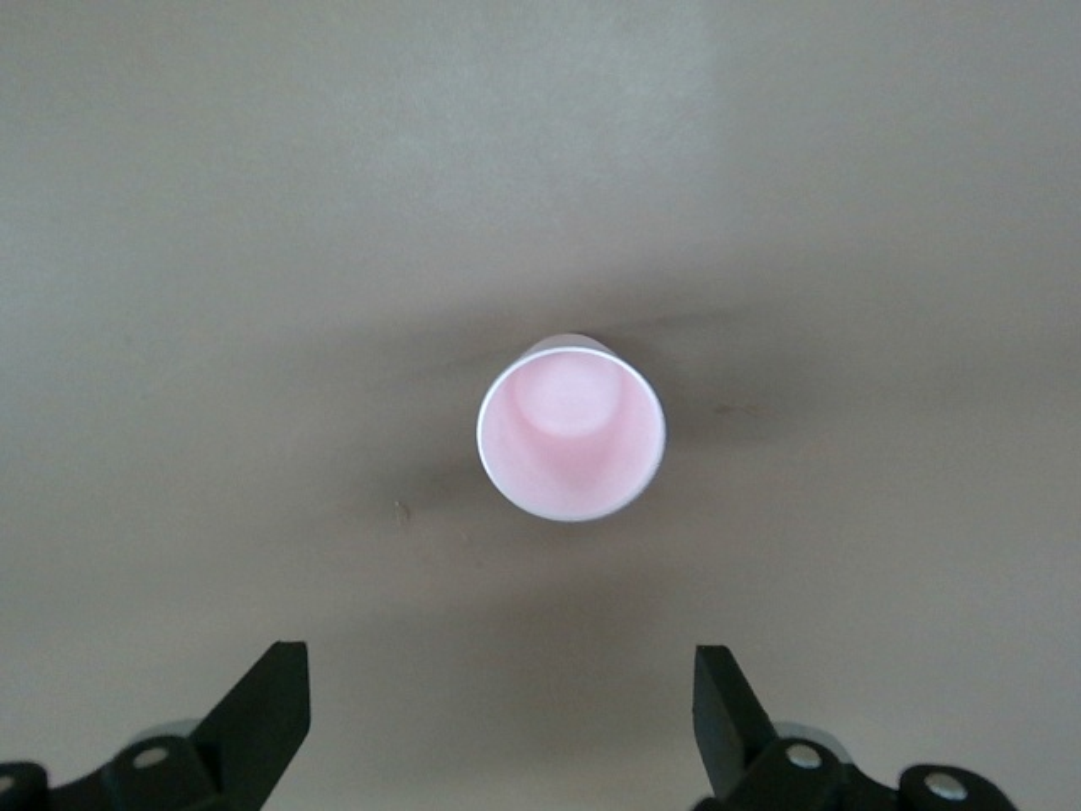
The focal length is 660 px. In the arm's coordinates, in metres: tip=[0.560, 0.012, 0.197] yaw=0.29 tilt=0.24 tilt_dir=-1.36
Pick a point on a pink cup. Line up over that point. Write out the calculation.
Pink cup: at (571, 421)
Where the gripper would land: (531, 413)
Offset right in the image ≈ 0.020 m
Offset up in the image ≈ -0.005 m
Image right, in the arm's axes = (cos(yaw), sin(yaw)) = (cos(0.29), sin(0.29)) = (0.958, 0.286)
Image up, in the arm's axes = (-sin(yaw), cos(yaw)) = (-0.286, 0.958)
Move = offset right × image right + offset up × image up = 0.020 × (0.958, 0.286) + (-0.005) × (-0.286, 0.958) = (0.021, 0.001) m
Target = tip + move = (0.560, 0.012) + (0.021, 0.001) = (0.581, 0.013) m
Distance to move = √(0.021² + 0.001²) = 0.021 m
Already lined up (within 0.02 m)? 0.021 ≥ 0.02, so no
